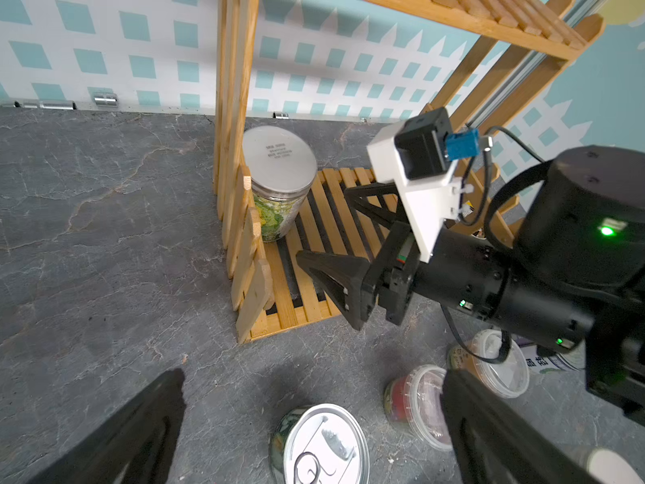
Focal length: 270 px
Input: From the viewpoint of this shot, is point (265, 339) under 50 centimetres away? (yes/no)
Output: Yes.
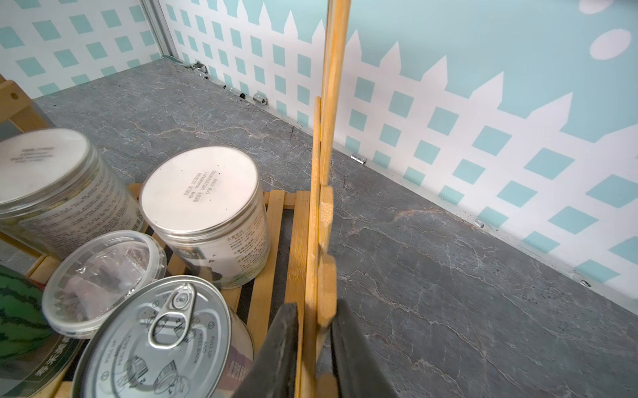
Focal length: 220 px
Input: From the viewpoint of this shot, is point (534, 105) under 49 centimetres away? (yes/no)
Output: Yes.
